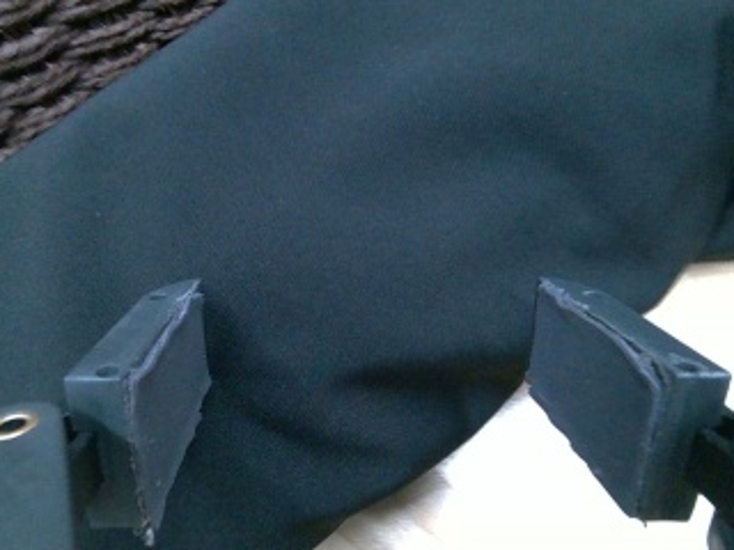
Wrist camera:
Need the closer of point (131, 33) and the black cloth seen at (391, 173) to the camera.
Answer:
The black cloth seen at (391, 173)
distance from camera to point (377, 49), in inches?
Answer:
Approx. 4.7 inches
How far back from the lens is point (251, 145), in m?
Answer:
Approx. 0.108 metres
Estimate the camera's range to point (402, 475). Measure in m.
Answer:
Approx. 0.114 metres
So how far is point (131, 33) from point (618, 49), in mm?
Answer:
Approx. 157 millimetres
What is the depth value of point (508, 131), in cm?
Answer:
Approx. 13.1 centimetres
